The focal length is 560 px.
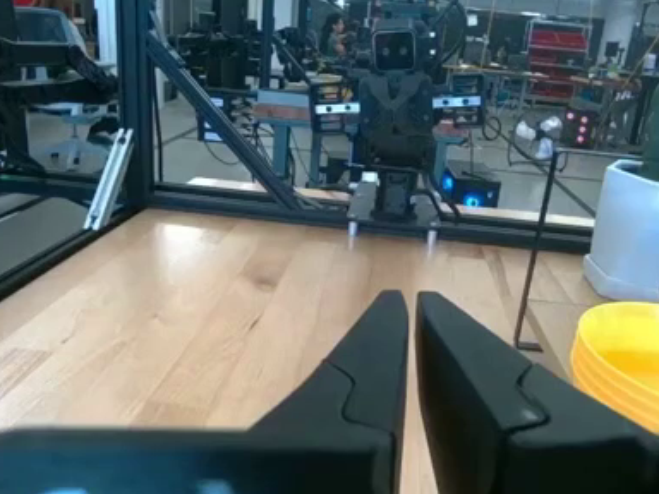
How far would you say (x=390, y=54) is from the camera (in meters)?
0.536

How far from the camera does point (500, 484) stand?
0.063 m

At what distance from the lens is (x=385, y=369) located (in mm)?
70

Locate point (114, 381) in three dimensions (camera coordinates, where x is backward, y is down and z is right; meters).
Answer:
(-0.358, 0.084, -0.135)

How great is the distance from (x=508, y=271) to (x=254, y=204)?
0.285 meters

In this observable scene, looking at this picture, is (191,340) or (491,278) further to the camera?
(491,278)

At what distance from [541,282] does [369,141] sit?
22.1 centimetres

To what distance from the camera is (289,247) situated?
561 mm

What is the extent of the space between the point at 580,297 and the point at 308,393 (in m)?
0.491

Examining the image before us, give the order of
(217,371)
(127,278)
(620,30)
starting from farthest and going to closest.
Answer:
(620,30) > (127,278) > (217,371)

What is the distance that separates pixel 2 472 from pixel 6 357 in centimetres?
39.4

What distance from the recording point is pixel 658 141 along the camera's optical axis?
1.513 ft

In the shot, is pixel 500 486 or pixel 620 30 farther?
pixel 620 30

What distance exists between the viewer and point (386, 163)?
58.1cm

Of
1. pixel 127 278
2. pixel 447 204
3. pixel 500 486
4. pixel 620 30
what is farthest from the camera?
pixel 620 30

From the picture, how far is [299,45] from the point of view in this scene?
4.822 feet

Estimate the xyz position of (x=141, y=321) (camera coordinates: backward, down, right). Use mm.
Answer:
(-421, 55, -139)

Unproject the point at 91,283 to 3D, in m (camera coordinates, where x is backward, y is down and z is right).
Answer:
(-0.473, 0.030, -0.197)

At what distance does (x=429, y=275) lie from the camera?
1.710 feet

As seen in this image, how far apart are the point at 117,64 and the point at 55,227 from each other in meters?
0.182

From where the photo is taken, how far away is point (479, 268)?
0.543 meters

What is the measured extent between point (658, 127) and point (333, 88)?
0.313m
